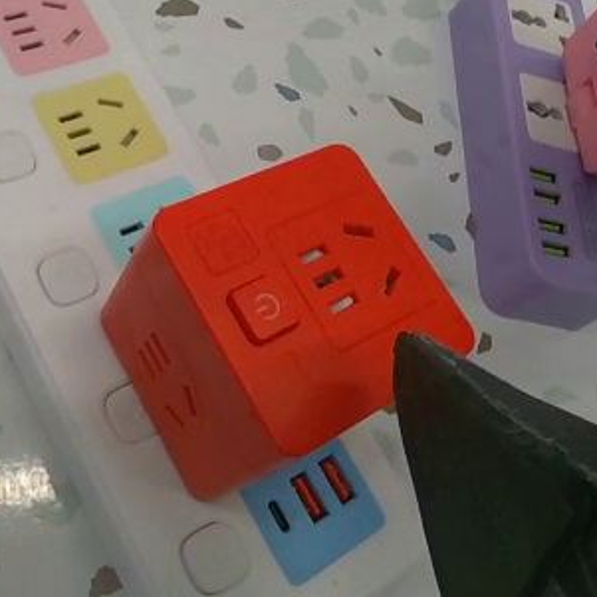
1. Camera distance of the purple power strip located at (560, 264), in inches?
11
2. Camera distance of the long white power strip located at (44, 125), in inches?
9
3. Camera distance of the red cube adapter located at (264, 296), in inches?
6
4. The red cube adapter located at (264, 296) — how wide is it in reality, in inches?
3
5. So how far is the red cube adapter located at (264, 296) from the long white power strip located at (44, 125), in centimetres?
11
